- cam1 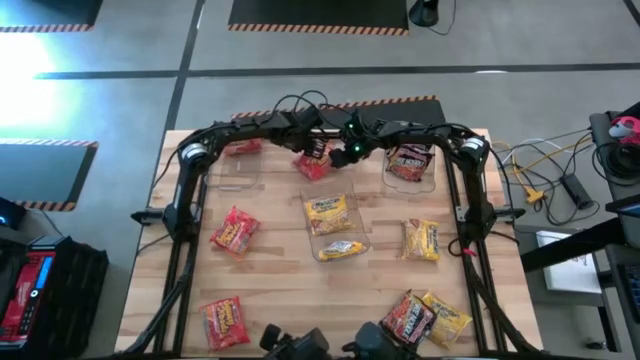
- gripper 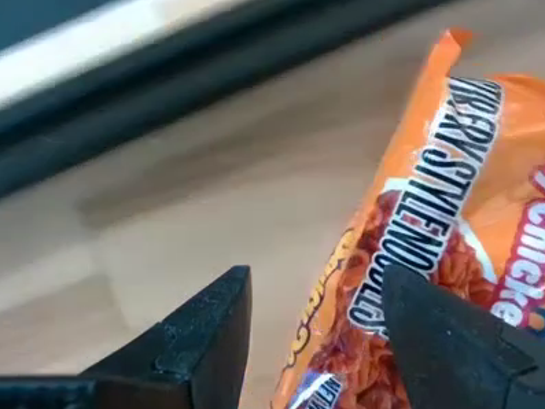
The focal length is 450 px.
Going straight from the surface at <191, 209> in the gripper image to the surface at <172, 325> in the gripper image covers 0.068 m.
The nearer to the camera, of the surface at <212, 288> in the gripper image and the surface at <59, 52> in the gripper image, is the surface at <212, 288> in the gripper image.
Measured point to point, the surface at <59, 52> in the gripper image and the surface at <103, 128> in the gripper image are 0.025 m apart.
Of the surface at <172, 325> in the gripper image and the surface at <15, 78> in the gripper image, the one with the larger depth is the surface at <15, 78> in the gripper image.
